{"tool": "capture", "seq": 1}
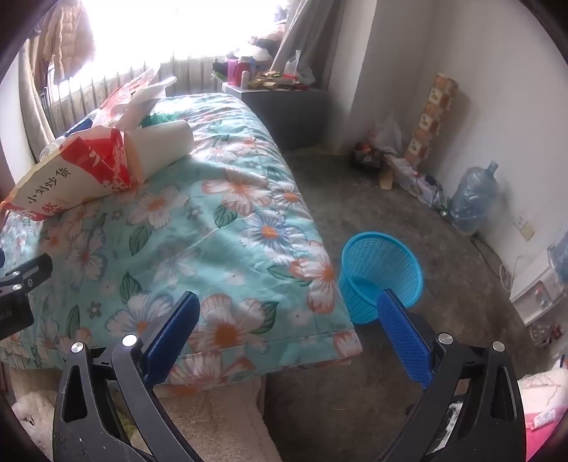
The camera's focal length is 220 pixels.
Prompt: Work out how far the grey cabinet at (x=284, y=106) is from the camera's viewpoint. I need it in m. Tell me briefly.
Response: Roughly 1.078 m from the viewpoint.

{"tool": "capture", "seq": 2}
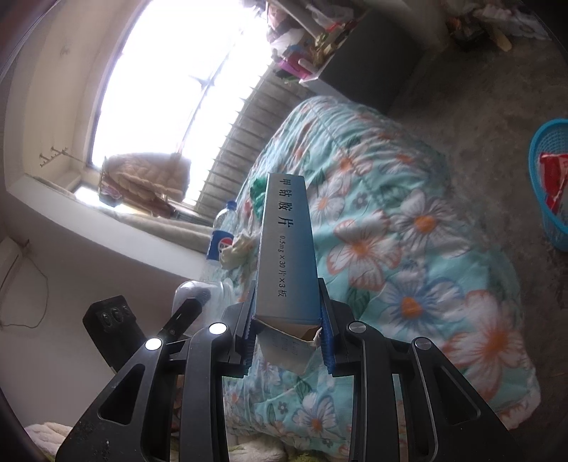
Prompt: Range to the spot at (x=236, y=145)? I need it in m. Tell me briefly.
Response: 2.228 m from the camera.

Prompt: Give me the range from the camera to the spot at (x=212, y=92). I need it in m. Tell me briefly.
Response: 1.835 m, roughly.

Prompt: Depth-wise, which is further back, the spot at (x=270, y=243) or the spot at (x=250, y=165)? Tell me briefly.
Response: Probably the spot at (x=250, y=165).

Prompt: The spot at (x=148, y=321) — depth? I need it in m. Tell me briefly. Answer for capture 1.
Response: It's roughly 0.139 m from the lens.

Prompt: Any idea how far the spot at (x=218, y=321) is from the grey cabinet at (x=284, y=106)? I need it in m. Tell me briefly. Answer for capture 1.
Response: It's about 1.209 m.

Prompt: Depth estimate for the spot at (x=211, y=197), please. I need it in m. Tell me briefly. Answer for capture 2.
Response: Around 2.566 m.

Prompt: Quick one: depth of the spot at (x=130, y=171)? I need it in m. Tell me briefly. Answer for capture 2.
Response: The depth is 1.644 m.

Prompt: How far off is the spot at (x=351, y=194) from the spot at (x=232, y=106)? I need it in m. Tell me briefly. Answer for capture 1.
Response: I'd say 0.836 m.

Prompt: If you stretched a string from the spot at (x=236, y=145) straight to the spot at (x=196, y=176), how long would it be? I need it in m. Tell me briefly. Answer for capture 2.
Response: It comes to 0.605 m.

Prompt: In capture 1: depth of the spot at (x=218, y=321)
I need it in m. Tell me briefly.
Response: I'd estimate 0.154 m.

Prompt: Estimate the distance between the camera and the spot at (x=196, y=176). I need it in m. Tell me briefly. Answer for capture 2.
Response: Looks like 2.365 m.

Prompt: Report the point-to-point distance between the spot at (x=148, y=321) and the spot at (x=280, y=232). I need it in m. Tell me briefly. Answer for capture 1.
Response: ~0.149 m

